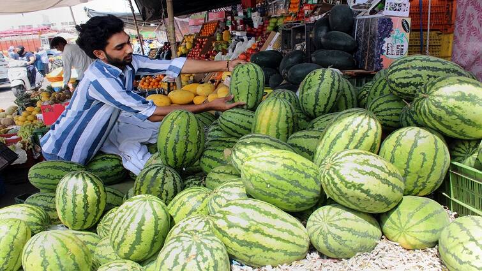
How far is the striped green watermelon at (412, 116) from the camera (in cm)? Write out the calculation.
Edge pixels: (400, 123), (424, 123)
Physical span ≈ 13.8 cm
Span in pixels = 424 − 400 = 24 px
Focal length ≈ 340 px
Depth = focal length × physical span ÷ span in pixels = 340 × 13.8 ÷ 24 = 195.5 cm
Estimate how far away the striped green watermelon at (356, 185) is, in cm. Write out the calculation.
Edge pixels: (319, 181), (404, 181)
Physical span ≈ 38.0 cm
Span in pixels = 404 − 319 = 85 px
Depth = focal length × physical span ÷ span in pixels = 340 × 38.0 ÷ 85 = 152.0 cm
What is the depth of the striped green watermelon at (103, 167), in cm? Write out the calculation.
Edge pixels: (94, 156), (123, 179)
Physical span ≈ 33.0 cm
Span in pixels = √((123 − 94)² + (179 − 156)²) = 37 px
Depth = focal length × physical span ÷ span in pixels = 340 × 33.0 ÷ 37 = 303.2 cm
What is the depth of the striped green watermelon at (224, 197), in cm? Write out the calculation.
Edge pixels: (206, 204), (245, 187)
Physical span ≈ 22.3 cm
Span in pixels = √((245 − 206)² + (204 − 187)²) = 43 px
Depth = focal length × physical span ÷ span in pixels = 340 × 22.3 ÷ 43 = 176.3 cm
